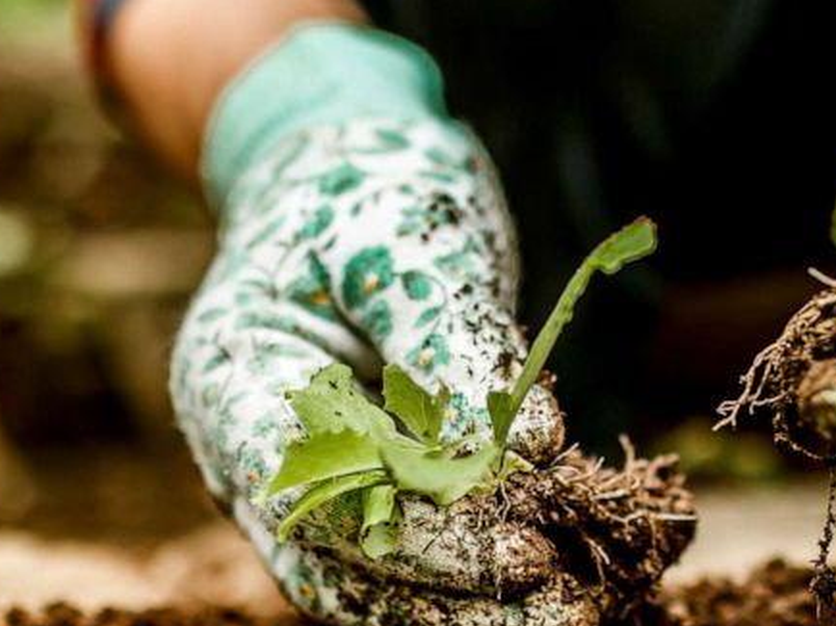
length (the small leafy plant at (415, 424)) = 11.8cm
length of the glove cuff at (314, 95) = 9.0cm
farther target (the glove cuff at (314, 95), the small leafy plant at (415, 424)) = the glove cuff
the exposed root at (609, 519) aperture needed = 3.9cm
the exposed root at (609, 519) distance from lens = 53.4cm
